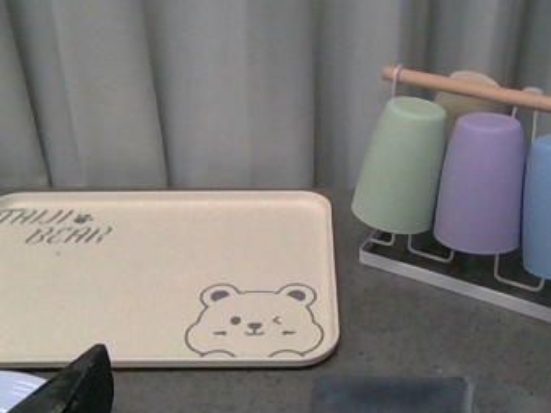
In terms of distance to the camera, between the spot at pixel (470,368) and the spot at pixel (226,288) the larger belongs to the spot at pixel (226,288).
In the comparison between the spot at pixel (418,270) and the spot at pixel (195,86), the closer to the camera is the spot at pixel (418,270).
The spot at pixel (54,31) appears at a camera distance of 28 inches.
